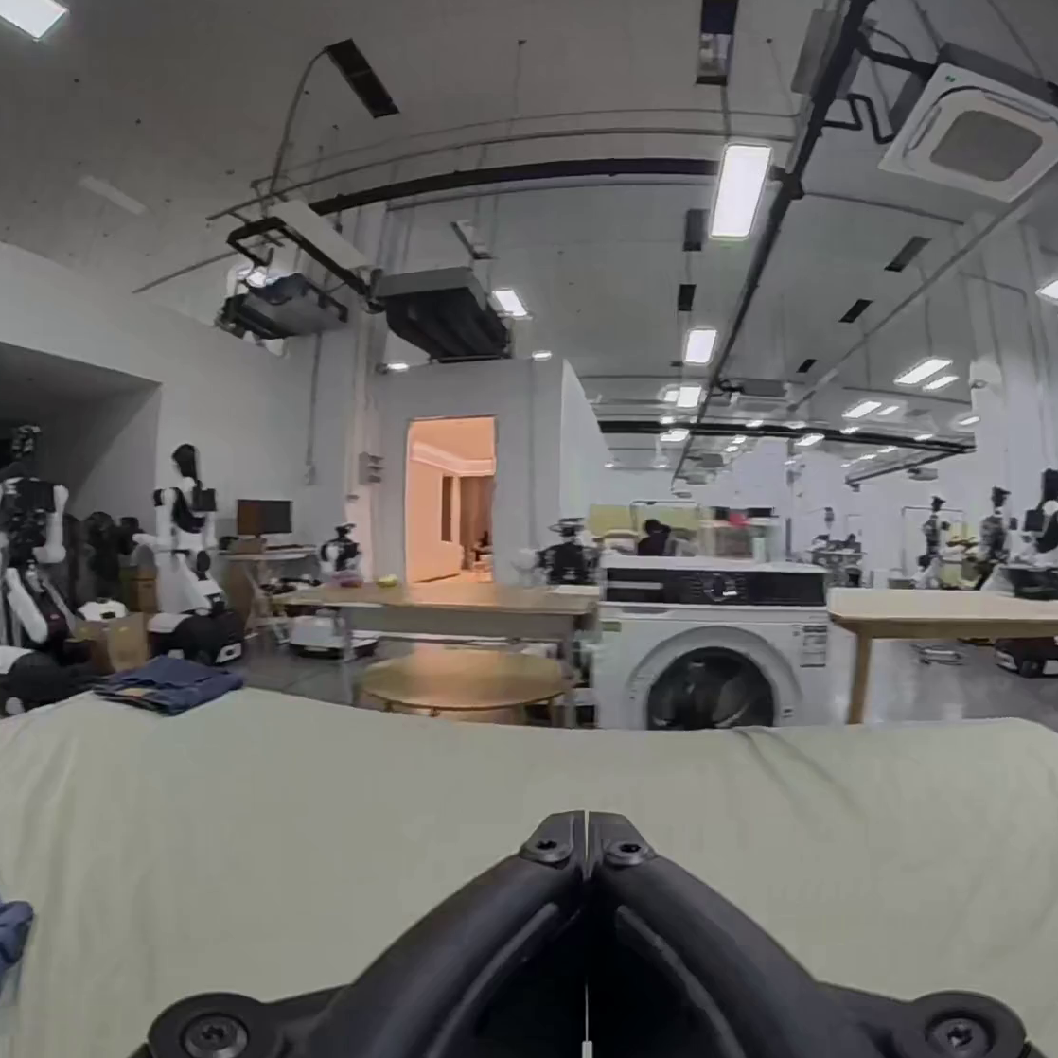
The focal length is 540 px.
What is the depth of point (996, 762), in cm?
66.3
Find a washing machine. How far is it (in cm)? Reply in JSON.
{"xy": [700, 640], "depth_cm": 129.0}
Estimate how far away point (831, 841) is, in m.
0.52
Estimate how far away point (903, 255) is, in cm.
598.2
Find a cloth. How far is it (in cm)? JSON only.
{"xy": [170, 685], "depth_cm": 85.5}
